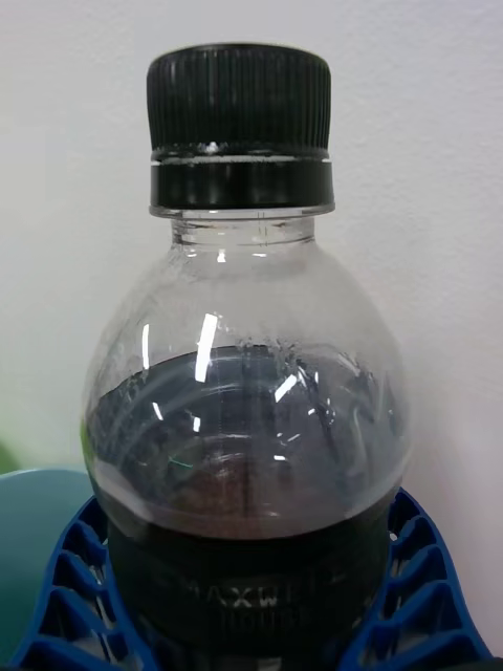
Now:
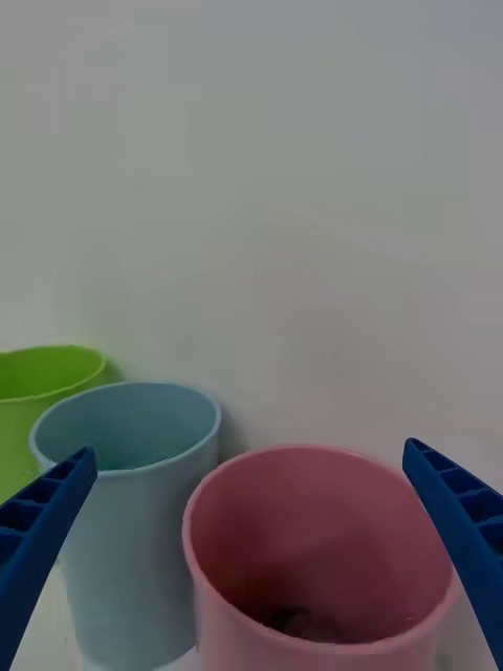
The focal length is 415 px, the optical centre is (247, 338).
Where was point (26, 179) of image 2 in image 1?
out of view
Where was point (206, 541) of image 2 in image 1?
out of view
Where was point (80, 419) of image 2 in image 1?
out of view
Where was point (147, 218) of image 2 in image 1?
out of view
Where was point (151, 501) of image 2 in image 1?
out of view
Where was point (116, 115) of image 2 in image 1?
out of view
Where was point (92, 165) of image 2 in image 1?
out of view
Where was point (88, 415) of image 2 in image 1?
out of view
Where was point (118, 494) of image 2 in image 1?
out of view
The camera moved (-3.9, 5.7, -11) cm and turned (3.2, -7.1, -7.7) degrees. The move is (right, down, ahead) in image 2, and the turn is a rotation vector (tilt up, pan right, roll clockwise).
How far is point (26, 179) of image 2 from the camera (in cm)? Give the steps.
Match in image 1: out of view, so can't triangulate
Depth by eye ≈ 53.9 cm
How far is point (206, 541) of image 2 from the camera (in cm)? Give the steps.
Match in image 1: out of view, so can't triangulate
Depth by eye ≈ 28.9 cm
